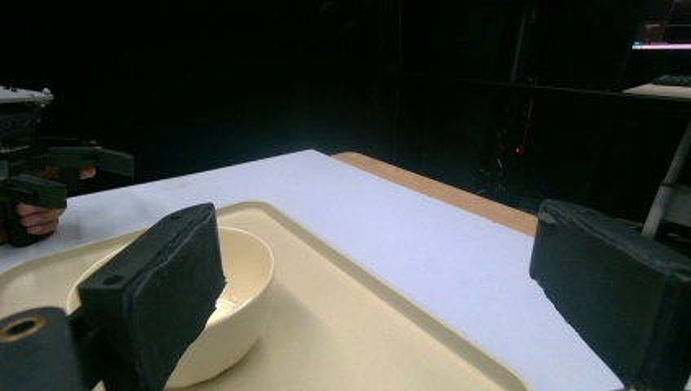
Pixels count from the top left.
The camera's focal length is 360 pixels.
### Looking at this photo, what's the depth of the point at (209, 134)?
106.7 centimetres

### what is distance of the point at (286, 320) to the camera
28.0 centimetres

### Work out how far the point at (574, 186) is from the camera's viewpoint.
161.2 centimetres

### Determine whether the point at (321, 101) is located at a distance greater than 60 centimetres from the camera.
yep

